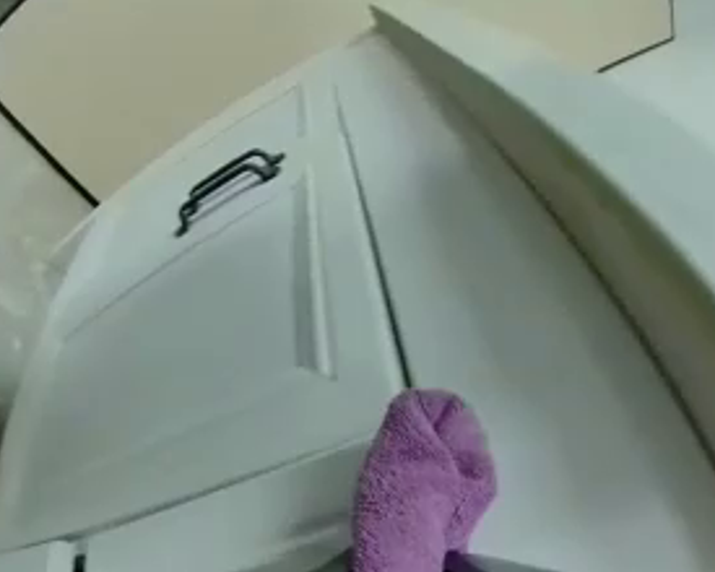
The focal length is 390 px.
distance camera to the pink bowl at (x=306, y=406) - No pink bowl in view.
the spot at (x=435, y=380) farther than the spot at (x=583, y=438) by - 4.1 cm.
the spot at (x=505, y=300) depth value - 16.0 cm.
pixel of the cloth - (x=414, y=557)
